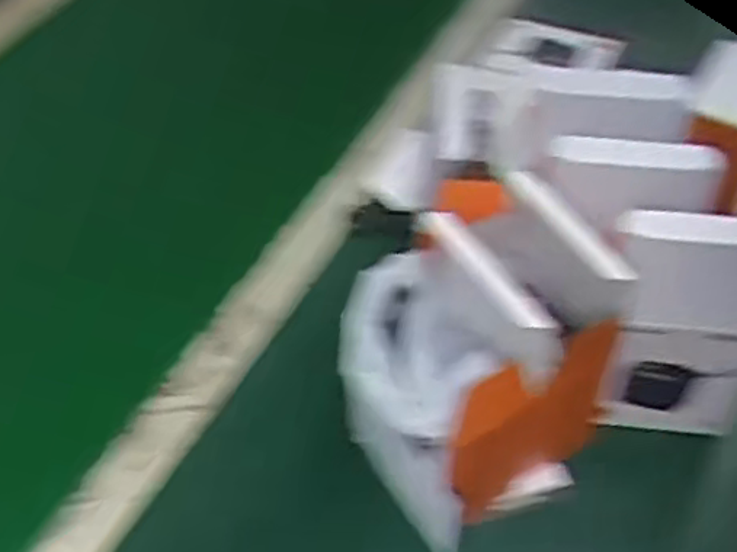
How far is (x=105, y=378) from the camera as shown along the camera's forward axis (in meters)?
0.851

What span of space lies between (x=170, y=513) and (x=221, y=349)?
125 mm

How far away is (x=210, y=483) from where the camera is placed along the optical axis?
57.9 centimetres

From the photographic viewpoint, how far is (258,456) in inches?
23.37

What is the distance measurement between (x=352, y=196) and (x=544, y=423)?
0.276 m

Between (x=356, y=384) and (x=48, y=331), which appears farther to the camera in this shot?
(x=48, y=331)

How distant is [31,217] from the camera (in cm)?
69.1

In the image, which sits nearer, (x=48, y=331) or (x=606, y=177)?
(x=606, y=177)

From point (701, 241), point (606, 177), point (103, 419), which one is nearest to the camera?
point (701, 241)

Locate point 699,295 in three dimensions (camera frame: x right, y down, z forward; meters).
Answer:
(0.187, 0.011, 0.507)

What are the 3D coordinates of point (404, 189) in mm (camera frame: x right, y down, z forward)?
(30, -71, 735)

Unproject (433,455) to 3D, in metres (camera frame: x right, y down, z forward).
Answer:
(0.036, 0.098, 0.493)

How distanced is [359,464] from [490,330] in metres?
0.166

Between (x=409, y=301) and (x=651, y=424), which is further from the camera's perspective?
(x=651, y=424)

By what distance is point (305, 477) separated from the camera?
605 mm

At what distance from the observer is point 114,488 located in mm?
583

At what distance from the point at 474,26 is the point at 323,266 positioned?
34.8cm

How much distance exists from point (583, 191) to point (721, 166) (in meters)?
0.079

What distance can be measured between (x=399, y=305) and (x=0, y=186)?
0.339 meters

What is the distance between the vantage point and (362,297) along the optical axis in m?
0.506

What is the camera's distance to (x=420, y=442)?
0.482 metres

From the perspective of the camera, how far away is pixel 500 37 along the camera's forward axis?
2.475 feet

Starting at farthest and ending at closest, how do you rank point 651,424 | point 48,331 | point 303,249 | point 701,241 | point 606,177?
point 48,331, point 303,249, point 651,424, point 606,177, point 701,241
